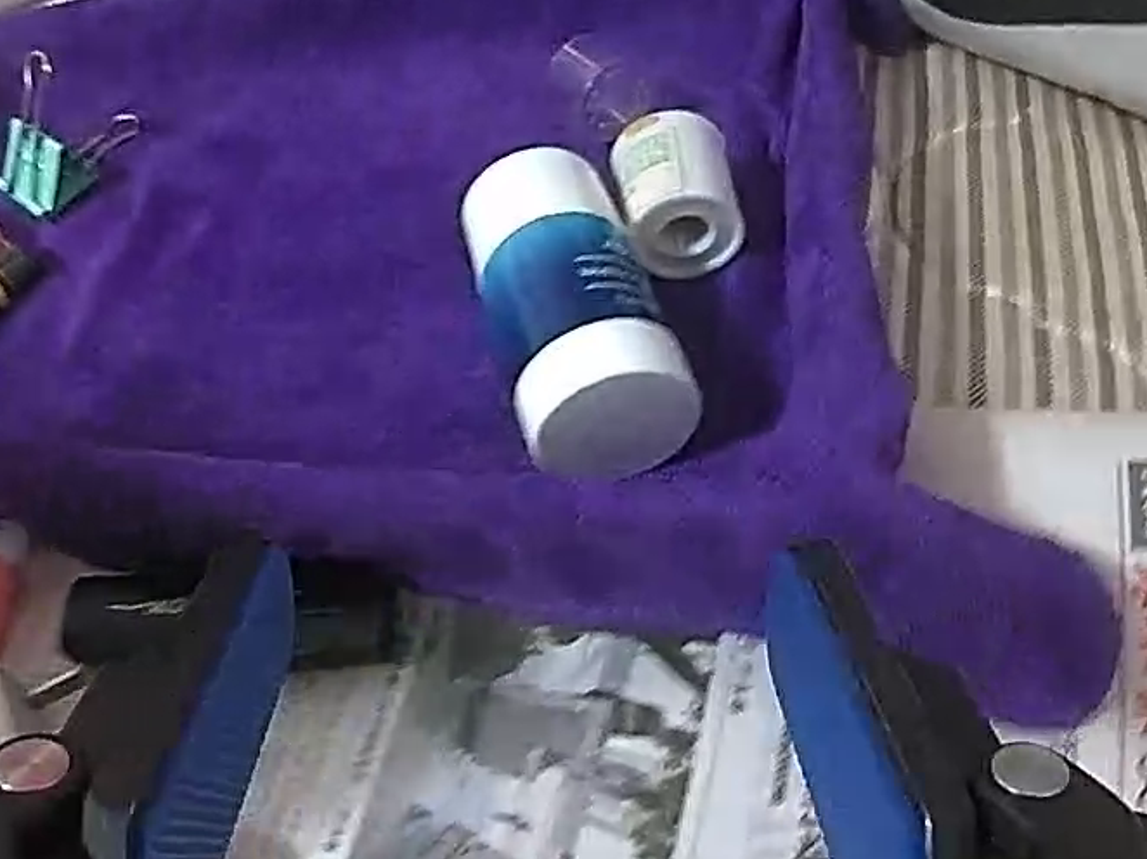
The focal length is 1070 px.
If tape were laid horizontally from the left edge of the picture, which would it reach only using more tape, the teal binder clip or the small white bottle at (678, 186)? -> The small white bottle.
To crop away whatever lies beyond the teal binder clip, on the side opposite the small white bottle at (678, 186), which edge of the image would you trim, right or left? -> Left.
